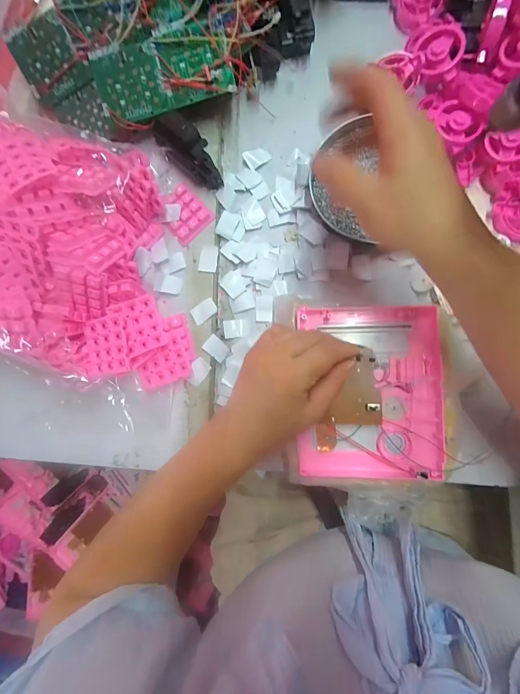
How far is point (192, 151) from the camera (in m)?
0.339
